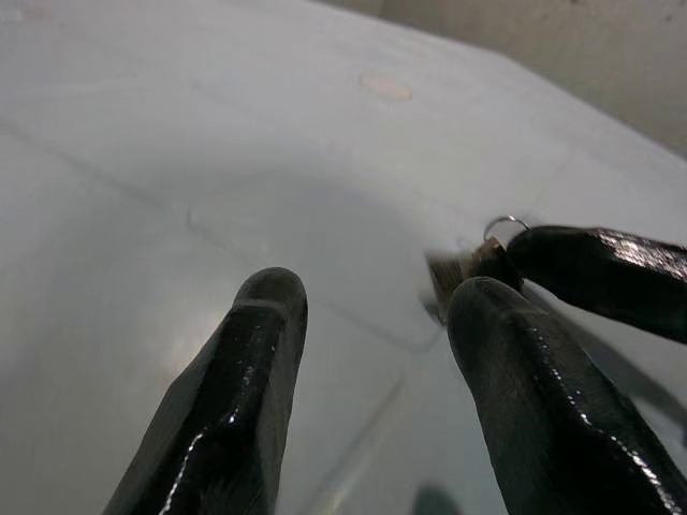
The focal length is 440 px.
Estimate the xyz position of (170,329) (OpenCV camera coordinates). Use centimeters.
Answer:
(-5.2, 2.1, 12.4)

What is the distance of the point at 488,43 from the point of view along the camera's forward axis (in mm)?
953

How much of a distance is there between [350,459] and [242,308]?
2.24 inches

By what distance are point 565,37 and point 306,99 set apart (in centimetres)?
79.7

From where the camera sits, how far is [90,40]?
27.5 centimetres

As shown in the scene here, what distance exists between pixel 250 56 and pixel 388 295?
278 mm

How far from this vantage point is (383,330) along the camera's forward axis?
0.490 feet

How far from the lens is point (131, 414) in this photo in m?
0.10

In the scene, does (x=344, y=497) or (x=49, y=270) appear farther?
(x=49, y=270)

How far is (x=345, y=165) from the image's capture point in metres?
0.24

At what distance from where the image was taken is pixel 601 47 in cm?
85.8

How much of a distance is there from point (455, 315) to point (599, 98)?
95.6 cm

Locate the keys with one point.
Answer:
(465, 271)

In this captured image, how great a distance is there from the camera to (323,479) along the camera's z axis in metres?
0.10

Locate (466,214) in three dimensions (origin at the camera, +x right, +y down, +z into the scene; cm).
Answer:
(6.4, -2.4, 24.1)

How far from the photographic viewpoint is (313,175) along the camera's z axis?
0.22 metres

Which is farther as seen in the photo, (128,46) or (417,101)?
(417,101)

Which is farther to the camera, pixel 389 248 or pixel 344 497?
pixel 389 248
